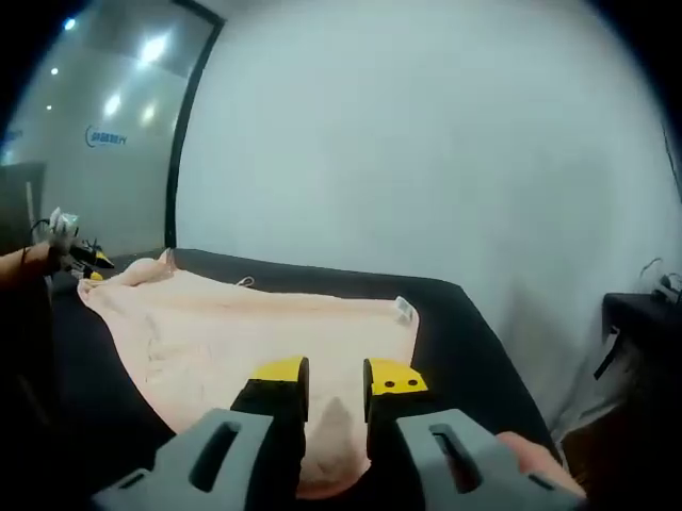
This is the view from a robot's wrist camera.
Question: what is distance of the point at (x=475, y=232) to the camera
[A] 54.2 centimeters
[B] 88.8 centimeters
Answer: [A] 54.2 centimeters

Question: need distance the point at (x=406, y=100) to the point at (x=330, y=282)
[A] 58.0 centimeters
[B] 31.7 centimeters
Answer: [A] 58.0 centimeters

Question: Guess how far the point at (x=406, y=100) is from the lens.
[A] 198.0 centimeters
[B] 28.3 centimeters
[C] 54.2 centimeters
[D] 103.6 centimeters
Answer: [C] 54.2 centimeters

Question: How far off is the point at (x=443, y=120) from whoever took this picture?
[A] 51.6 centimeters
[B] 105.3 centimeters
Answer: [A] 51.6 centimeters

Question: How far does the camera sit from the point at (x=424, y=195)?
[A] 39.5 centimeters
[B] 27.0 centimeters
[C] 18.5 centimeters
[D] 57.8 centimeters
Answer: [D] 57.8 centimeters

